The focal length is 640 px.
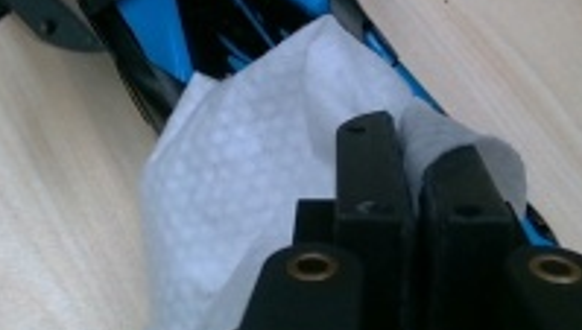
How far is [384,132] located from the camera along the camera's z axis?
0.091 m

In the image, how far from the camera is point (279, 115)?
106 mm

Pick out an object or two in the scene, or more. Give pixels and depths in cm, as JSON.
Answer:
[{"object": "white wipe", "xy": [247, 156], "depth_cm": 10.9}]

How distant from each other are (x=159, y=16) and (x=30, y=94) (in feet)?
0.162

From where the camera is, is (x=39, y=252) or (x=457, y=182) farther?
(x=39, y=252)

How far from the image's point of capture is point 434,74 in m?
0.192

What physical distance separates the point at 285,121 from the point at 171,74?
62 mm

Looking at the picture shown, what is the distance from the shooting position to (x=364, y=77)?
98 mm

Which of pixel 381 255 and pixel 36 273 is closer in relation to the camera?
pixel 381 255

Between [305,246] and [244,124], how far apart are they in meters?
0.043

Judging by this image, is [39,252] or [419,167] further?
[39,252]

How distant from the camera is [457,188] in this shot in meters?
0.077

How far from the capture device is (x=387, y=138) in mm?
90

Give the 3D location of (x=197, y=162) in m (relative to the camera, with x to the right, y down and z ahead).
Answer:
(-0.016, -0.001, 0.115)

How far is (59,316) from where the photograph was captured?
0.163 metres

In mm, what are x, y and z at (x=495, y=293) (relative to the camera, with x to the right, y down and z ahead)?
(23, 14, 71)

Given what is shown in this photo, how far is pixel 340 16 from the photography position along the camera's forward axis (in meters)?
0.169

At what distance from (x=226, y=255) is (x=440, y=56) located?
0.369 ft
